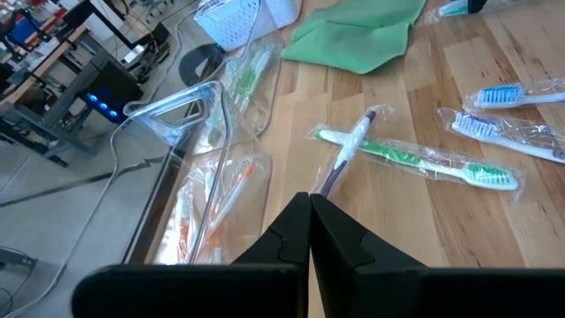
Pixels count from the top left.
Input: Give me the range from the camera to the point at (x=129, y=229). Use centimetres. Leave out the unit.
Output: 182.7
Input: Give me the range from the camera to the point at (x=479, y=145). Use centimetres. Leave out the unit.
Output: 22.3
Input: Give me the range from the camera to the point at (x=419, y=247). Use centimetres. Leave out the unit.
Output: 20.3
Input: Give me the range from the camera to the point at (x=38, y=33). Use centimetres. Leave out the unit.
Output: 313.2
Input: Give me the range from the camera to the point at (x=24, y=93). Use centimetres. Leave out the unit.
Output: 257.4
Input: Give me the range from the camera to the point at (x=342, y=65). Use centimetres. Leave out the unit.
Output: 35.6
